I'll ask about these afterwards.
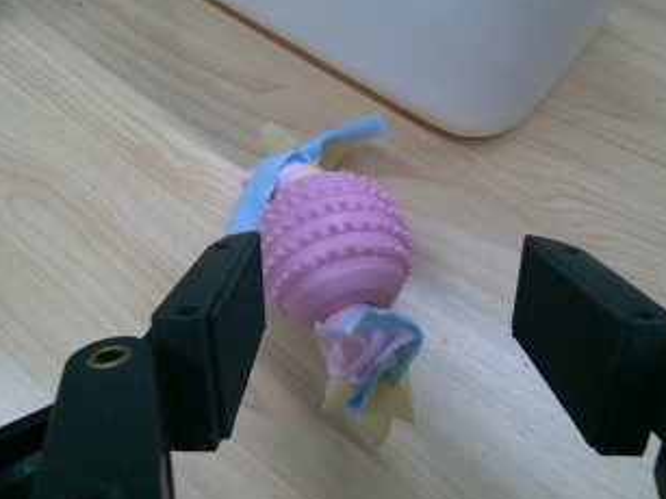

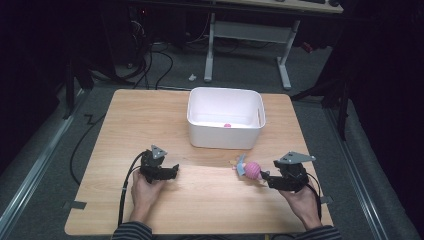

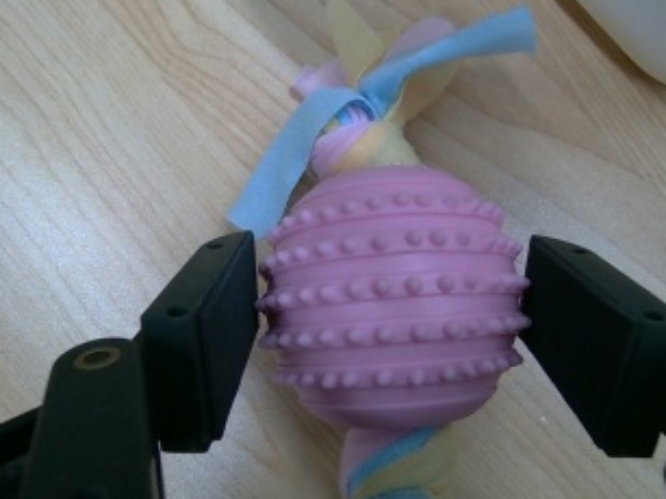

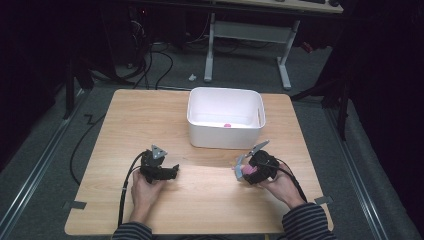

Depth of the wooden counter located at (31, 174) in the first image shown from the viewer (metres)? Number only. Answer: 0.222
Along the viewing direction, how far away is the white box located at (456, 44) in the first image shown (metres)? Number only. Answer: 0.183
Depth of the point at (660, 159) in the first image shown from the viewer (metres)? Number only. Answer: 0.231
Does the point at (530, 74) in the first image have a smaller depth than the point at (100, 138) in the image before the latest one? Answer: No.
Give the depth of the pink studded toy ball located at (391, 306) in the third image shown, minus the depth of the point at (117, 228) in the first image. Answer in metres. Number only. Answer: -0.134
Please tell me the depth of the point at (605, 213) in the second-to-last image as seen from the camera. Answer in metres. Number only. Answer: 0.136
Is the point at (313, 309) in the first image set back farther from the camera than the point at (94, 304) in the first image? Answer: No.
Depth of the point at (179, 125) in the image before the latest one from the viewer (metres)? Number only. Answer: 0.134
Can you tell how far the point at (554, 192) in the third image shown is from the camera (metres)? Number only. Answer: 0.136
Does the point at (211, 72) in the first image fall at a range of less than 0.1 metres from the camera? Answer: No.
